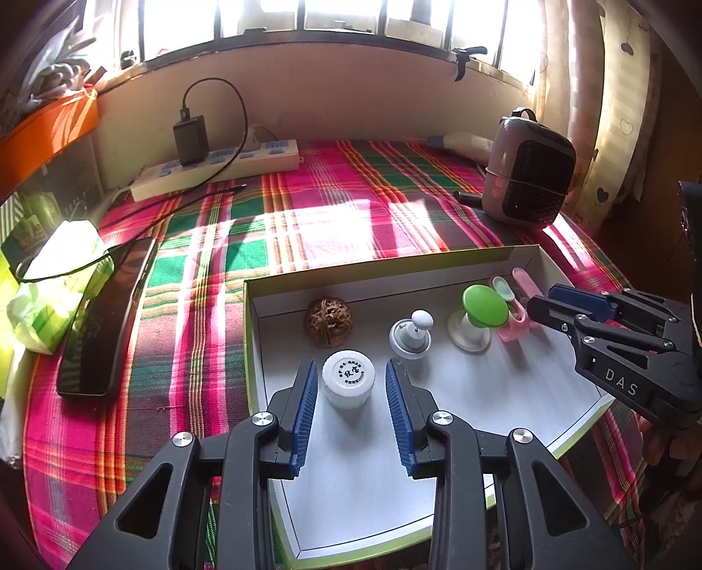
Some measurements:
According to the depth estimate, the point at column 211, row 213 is 26 centimetres from the camera.
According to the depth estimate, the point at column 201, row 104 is 31 centimetres from the camera.
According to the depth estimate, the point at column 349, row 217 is 26 centimetres from the camera.
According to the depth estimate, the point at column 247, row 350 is 12 centimetres from the camera.
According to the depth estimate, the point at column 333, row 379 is 13 centimetres from the camera.
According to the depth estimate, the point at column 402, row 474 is 11 centimetres from the camera.
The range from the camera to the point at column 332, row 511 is 10 centimetres.
